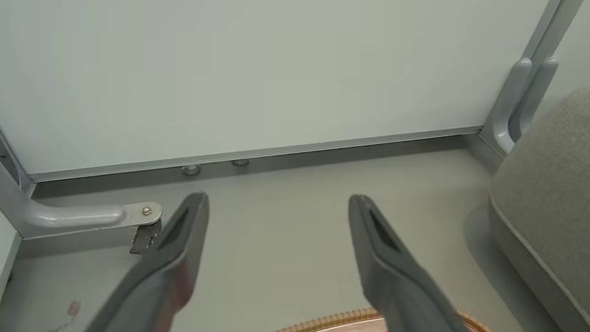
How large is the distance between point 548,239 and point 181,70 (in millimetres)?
571

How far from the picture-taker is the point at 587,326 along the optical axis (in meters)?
0.431

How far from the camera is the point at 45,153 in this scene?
55.3cm

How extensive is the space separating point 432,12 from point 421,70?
104 mm

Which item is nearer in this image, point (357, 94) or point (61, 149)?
point (61, 149)

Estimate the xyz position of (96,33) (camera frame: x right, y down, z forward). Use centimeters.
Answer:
(-27.2, -18.3, 46.6)

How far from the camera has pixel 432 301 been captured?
70 mm

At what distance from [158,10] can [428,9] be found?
1.386ft

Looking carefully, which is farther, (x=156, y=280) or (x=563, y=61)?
(x=563, y=61)

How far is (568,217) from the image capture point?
44.7 cm

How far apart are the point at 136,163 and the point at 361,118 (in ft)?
1.429

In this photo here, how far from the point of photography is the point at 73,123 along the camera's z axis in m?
0.537

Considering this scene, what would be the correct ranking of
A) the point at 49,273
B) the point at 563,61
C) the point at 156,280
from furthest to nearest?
the point at 563,61 > the point at 49,273 > the point at 156,280

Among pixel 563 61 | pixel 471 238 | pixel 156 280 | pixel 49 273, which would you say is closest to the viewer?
pixel 156 280

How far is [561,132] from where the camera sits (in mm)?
467

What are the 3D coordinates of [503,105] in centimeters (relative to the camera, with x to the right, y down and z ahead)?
(44.0, -12.8, 77.1)

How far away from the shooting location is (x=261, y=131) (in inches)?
25.69

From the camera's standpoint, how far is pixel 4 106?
1.595 ft

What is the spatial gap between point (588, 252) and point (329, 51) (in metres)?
0.444

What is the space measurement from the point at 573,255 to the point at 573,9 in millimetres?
490

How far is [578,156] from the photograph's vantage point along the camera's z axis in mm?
439

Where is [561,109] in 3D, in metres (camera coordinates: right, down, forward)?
(0.353, -0.075, 0.484)
